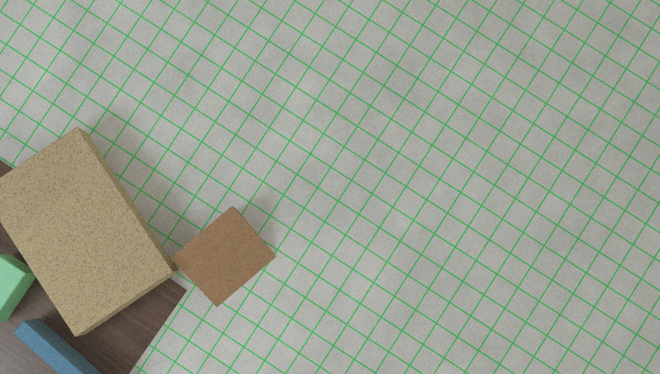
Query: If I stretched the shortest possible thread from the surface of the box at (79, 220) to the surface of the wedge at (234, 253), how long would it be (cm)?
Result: Approx. 0.5 centimeters
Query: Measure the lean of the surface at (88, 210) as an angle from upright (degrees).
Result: Approx. 90°
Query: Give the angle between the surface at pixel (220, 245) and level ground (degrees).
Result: Approx. 31°
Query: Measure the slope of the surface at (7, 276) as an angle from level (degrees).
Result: Approx. 0°
